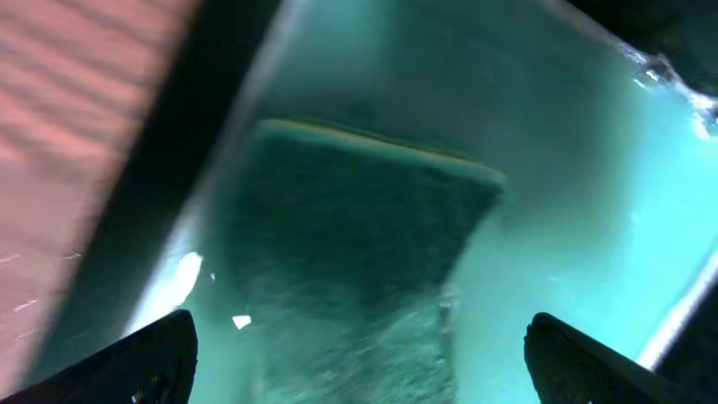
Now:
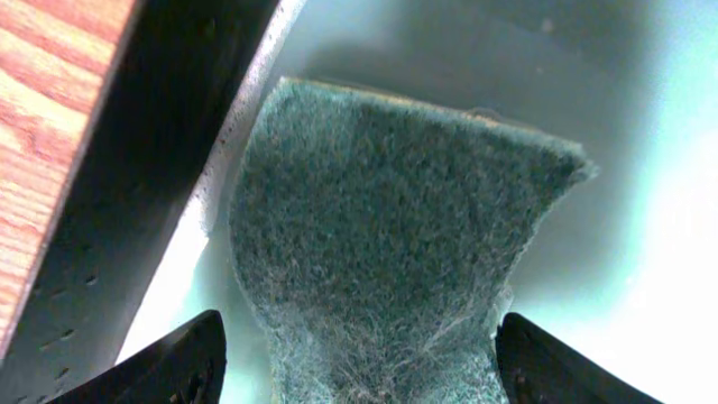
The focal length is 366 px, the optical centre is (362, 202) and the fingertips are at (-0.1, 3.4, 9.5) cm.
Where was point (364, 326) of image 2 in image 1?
[332, 322]
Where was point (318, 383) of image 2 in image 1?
[295, 371]
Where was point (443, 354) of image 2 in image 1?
[397, 344]
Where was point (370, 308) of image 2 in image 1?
[337, 306]
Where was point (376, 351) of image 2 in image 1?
[341, 342]
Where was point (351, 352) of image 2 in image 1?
[322, 343]
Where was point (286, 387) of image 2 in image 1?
[267, 375]
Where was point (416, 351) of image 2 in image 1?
[374, 342]
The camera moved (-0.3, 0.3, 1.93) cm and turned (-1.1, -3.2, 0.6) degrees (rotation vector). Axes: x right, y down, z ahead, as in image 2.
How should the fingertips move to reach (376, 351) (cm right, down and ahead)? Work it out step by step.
Same point in image 1: (341, 342)
Lens distortion: small
With the camera's turn undone = (341, 342) rotated by (1.1, 3.2, -0.6) degrees = (363, 334)
Shift in y = 334 - 351 = -17 px
Pixels from centre = 334 - 202 = 132 px
Depth = (focal length · move down - pixels from centre · move ahead) / shift = (366 · 0.3 - 132 · 1.93) / (-17) = (109.8 - 254.76) / (-17) = -144.96 / (-17) = 8.5 cm
Right of the camera = (x - centre x) · depth / focal length = (376 - 362) · 8.5 / 366 = 0.3 cm
Down from the camera = (y - centre y) · depth / focal length = (351 - 202) · 8.5 / 366 = 3.5 cm
From the fingertips = (right, down, depth) - fingertips = (0.3, 3.5, 8.5) - (-0.1, 3.4, 9.5) = (0.4, 0.1, -1.0) cm
Is that point where the fingertips would close? yes
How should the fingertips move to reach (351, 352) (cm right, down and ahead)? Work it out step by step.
Same point in image 1: (322, 343)
Lens distortion: small
With the camera's turn undone = (322, 343) rotated by (1.1, 3.2, -0.6) degrees = (344, 335)
Shift in y = 335 - 352 = -17 px
Pixels from centre = 335 - 202 = 133 px
Depth = (focal length · move down - pixels from centre · move ahead) / shift = (366 · 0.3 - 133 · 1.93) / (-17) = (109.8 - 256.69) / (-17) = -146.89 / (-17) = 8.6 cm
Right of the camera = (x - centre x) · depth / focal length = (351 - 362) · 8.6 / 366 = -0.3 cm
Down from the camera = (y - centre y) · depth / focal length = (352 - 202) · 8.6 / 366 = 3.5 cm
From the fingertips = (right, down, depth) - fingertips = (-0.3, 3.5, 8.6) - (-0.1, 3.4, 9.5) = (-0.2, 0.1, -0.9) cm
Is that point where the fingertips would close? yes
